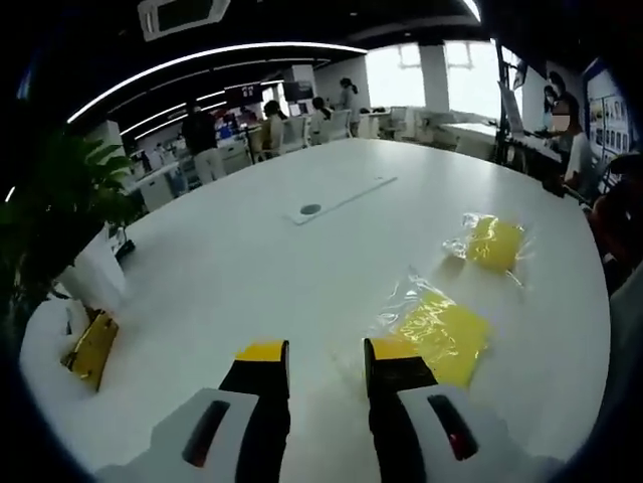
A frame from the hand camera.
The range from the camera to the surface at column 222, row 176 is 238.6 centimeters.
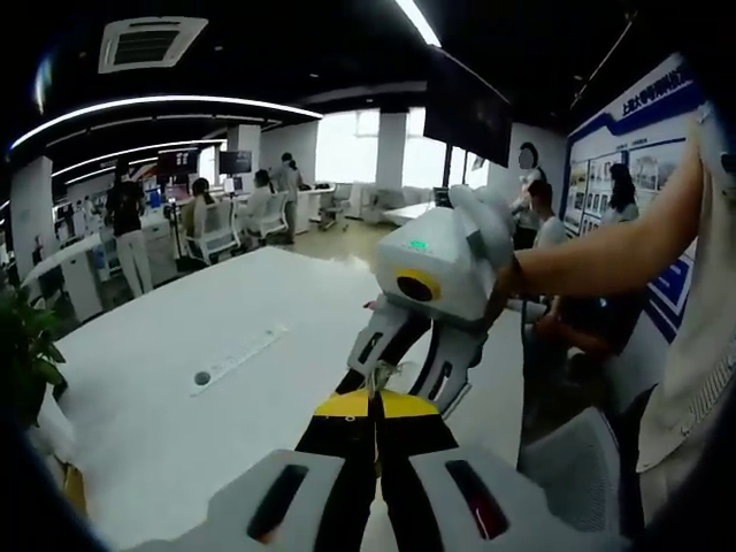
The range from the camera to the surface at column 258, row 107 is 421.2 centimeters.
